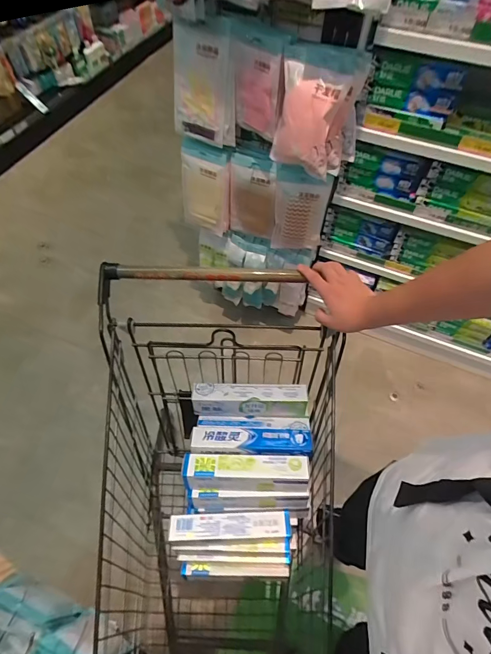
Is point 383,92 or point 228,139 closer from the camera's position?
point 383,92

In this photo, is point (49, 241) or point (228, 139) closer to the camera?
point (228, 139)

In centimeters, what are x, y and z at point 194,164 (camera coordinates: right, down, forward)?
(-15.2, -48.6, 111.9)

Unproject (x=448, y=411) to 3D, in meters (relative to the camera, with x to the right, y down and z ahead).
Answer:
(0.789, 0.327, 1.447)

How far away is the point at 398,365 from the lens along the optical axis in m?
1.527

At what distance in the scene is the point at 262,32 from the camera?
846mm

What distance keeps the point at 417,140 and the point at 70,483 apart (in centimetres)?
150.1

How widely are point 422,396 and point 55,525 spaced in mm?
1408

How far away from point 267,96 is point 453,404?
1.281m

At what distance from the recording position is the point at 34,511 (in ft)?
4.036

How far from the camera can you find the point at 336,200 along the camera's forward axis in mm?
1244

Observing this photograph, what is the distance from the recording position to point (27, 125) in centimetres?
226.0

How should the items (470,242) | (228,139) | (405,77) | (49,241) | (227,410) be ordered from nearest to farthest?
(227,410) → (405,77) → (228,139) → (470,242) → (49,241)

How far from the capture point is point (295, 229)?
3.787 feet

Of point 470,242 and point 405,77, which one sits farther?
point 470,242

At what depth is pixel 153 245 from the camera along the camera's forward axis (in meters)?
1.842

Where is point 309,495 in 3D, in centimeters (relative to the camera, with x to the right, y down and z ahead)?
(12.1, 31.7, 70.1)

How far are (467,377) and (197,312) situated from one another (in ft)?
3.781

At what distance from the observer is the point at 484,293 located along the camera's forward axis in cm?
44.3

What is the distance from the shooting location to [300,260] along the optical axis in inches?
51.58

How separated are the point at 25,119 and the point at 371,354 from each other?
241.9cm

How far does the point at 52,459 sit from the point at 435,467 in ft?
4.077

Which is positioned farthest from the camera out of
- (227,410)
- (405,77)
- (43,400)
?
(43,400)
